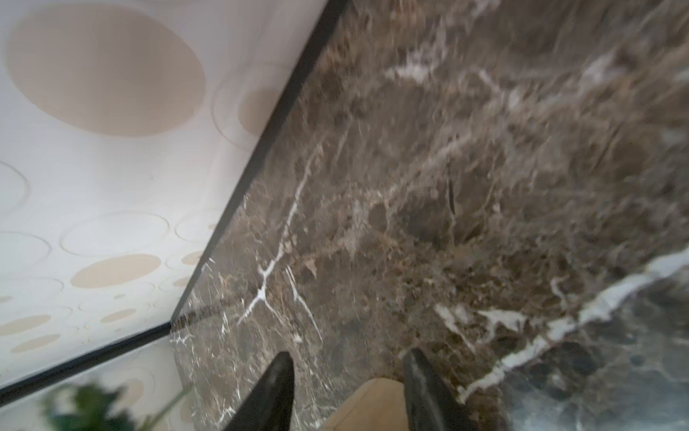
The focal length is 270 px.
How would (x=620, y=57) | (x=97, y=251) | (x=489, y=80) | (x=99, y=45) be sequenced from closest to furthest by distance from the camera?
(x=620, y=57) < (x=489, y=80) < (x=99, y=45) < (x=97, y=251)

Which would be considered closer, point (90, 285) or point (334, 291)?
point (334, 291)

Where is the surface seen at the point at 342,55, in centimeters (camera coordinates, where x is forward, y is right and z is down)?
(16.8, -0.1, -9.5)

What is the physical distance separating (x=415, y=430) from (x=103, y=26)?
24.6 centimetres

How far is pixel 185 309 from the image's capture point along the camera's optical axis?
1.781 feet

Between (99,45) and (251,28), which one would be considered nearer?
(99,45)

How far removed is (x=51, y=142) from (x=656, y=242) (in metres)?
0.349

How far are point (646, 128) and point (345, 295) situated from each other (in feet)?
0.571

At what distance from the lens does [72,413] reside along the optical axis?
617 mm

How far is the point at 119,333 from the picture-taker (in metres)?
0.662

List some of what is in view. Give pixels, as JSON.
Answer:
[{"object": "pot", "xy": [360, 412]}]

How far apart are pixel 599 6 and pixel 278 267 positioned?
0.261 metres

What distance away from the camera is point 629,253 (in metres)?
0.093

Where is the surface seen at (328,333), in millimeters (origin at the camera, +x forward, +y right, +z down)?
(224, -13, 92)

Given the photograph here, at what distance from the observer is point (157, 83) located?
200mm

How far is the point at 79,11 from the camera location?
0.146 meters

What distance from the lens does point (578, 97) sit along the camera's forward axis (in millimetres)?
95

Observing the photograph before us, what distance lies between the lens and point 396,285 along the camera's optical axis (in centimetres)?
16.6
